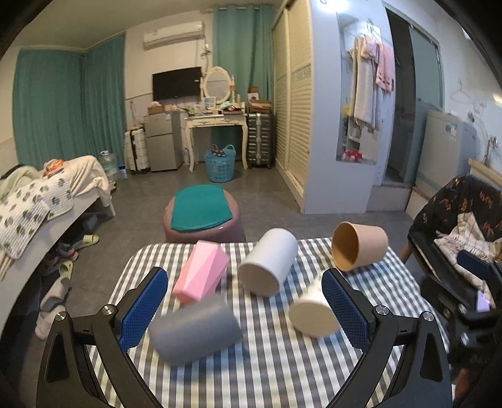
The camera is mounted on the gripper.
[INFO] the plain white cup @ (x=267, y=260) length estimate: 11.9 centimetres.
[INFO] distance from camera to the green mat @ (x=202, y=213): 58.6 centimetres.
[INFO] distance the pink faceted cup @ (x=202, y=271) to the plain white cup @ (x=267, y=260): 9.4 centimetres.
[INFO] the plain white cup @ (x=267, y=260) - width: 6.4 centimetres.
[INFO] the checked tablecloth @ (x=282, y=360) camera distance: 19.0 centimetres.
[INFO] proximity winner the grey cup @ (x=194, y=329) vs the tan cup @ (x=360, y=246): The grey cup.
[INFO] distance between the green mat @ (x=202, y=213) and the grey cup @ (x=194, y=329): 43.6 centimetres.
